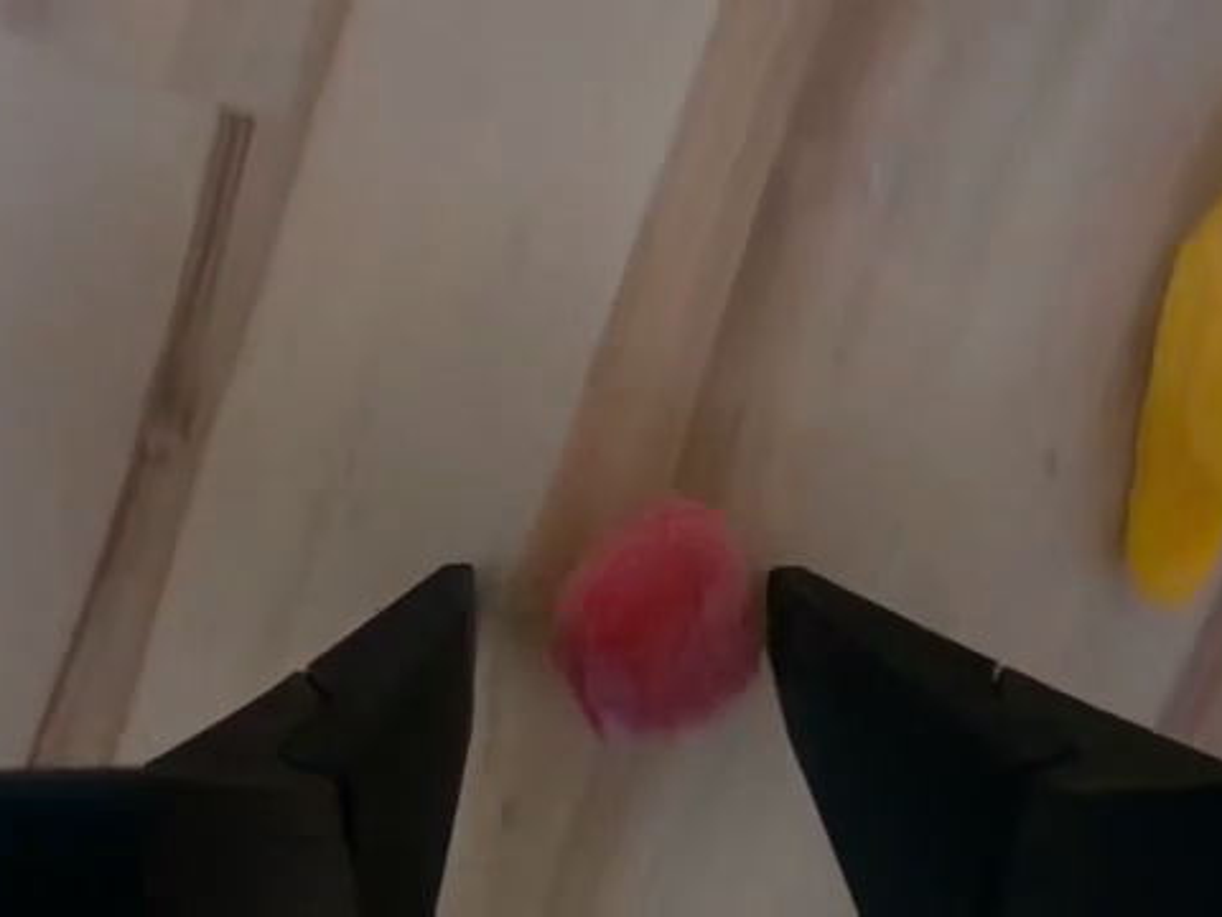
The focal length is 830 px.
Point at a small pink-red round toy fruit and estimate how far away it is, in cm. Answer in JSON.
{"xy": [658, 620], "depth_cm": 9.7}
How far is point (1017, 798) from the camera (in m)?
0.06
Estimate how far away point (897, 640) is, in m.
0.08
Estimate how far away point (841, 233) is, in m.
0.11
